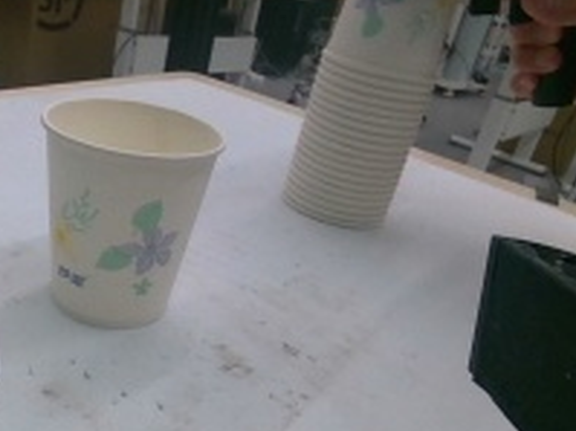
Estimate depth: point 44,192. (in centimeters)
The camera is 35.9 cm from point 44,192.

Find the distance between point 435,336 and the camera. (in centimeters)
32.3 cm.

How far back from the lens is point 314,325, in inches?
Approximately 11.9 in.

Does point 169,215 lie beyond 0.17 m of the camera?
yes

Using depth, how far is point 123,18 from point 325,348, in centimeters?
approx 228.6 cm

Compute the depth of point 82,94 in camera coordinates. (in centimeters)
Approximately 56.2 cm.

